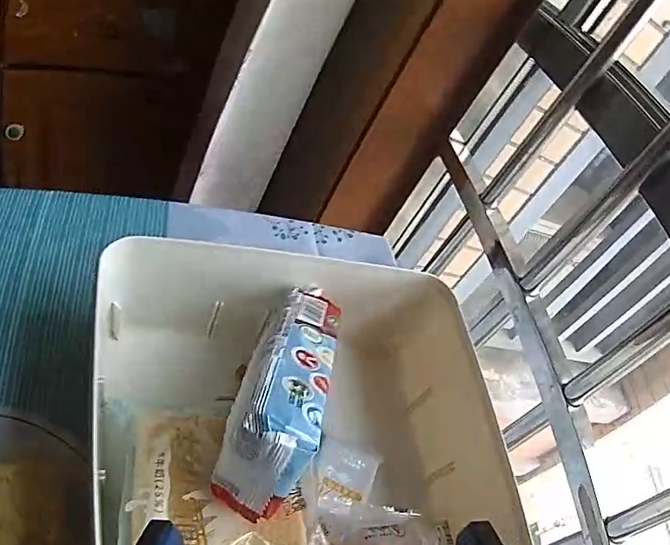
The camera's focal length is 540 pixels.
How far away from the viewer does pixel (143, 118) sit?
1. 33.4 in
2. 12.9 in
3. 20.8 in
1
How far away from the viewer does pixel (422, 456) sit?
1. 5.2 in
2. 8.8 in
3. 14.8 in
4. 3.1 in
3
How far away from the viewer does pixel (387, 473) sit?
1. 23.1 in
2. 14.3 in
2
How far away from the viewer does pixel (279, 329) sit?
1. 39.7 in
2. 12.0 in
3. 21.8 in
2
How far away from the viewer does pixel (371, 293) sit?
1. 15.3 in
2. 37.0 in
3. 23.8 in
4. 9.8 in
1
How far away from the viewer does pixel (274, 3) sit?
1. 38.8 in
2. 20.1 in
2
